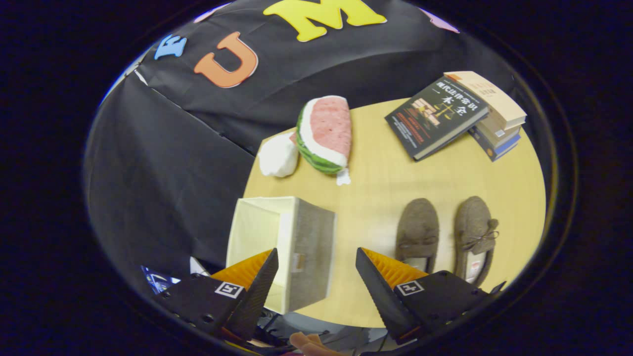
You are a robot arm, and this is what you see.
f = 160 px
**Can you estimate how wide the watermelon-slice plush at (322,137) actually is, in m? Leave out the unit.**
0.149

